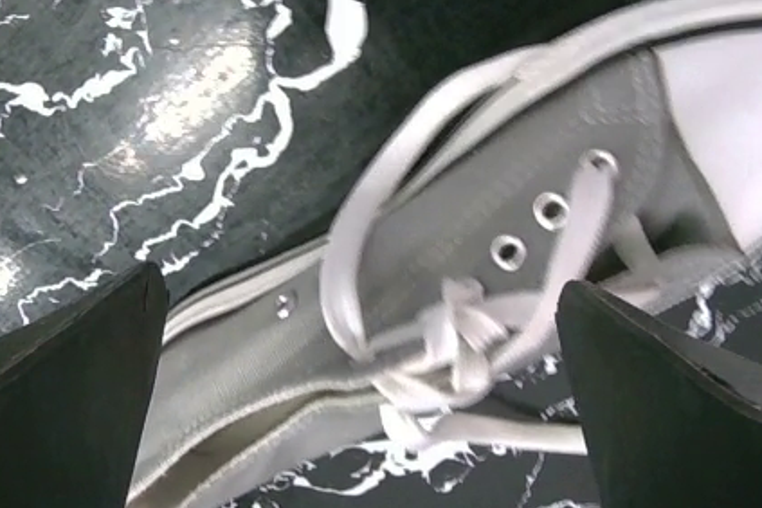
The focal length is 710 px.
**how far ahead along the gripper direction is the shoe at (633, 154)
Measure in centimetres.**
Approx. 4.4cm.

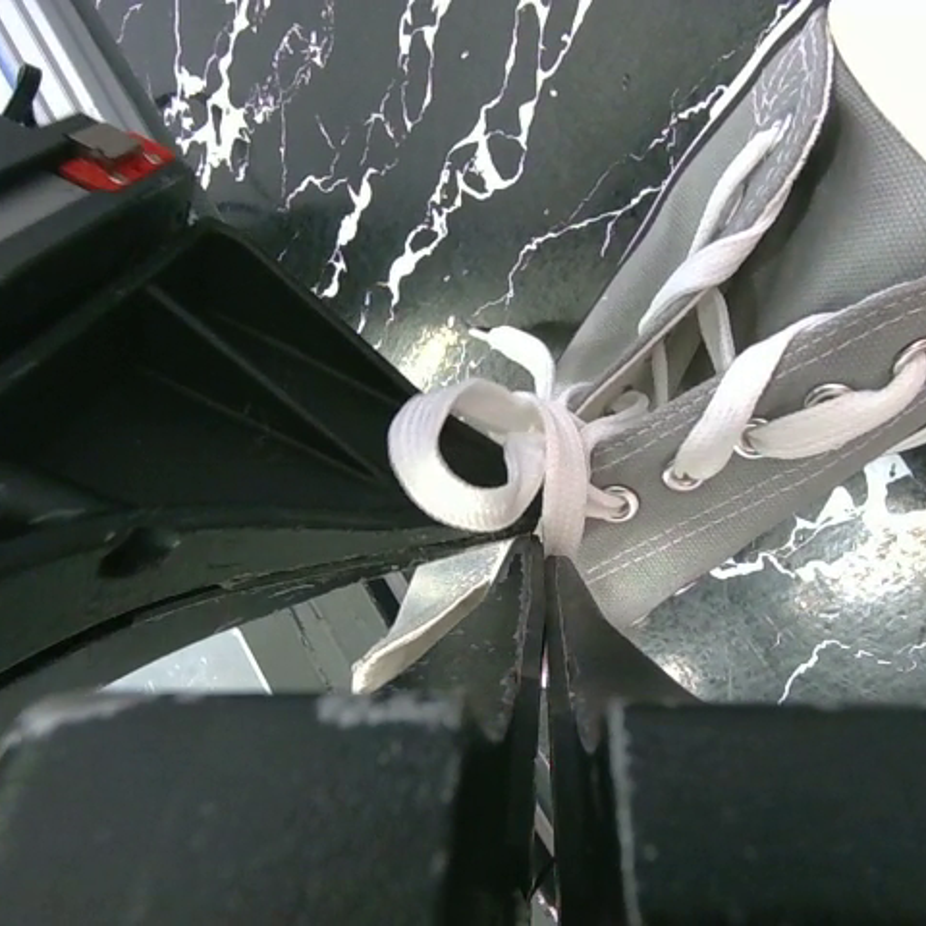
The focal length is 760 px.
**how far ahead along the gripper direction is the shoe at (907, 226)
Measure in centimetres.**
Approx. 3.5cm.

